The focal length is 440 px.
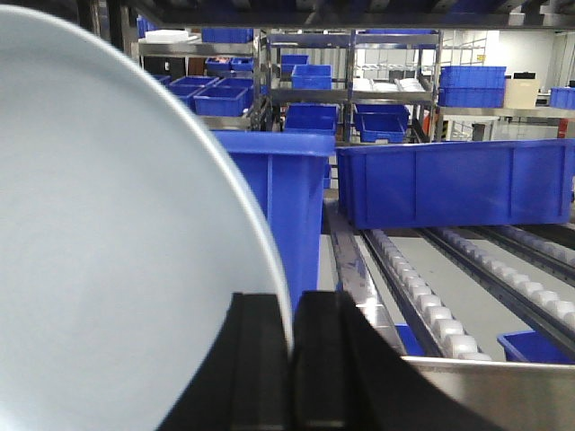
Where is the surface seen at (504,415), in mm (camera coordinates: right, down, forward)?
(153, 151, 315)

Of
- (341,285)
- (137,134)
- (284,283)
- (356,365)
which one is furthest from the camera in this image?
(341,285)

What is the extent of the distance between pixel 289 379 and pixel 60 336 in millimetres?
105

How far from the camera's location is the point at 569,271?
2.304ft

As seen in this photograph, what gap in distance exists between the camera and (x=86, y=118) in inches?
5.49

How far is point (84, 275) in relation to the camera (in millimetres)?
151

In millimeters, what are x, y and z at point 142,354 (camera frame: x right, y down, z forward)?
(-48, 51, 147)

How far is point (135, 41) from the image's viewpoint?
0.905 m

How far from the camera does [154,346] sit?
0.146 metres

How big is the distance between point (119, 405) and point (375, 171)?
0.824m

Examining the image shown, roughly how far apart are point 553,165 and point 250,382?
3.181ft

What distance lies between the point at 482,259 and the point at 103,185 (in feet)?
2.246

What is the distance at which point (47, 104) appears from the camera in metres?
0.141

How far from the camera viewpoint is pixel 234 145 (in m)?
0.303

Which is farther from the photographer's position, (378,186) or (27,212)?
(378,186)

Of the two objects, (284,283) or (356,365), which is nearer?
(356,365)

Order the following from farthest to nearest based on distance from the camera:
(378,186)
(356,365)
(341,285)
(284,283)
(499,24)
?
(499,24), (378,186), (341,285), (284,283), (356,365)

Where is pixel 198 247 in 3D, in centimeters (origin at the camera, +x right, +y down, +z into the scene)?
(-2.8, 1.5, 13.9)

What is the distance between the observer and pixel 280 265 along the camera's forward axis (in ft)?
0.374

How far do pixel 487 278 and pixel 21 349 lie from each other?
640 mm

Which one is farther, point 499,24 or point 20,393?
point 499,24

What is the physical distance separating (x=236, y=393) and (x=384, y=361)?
2.7cm

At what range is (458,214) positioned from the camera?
3.042 ft
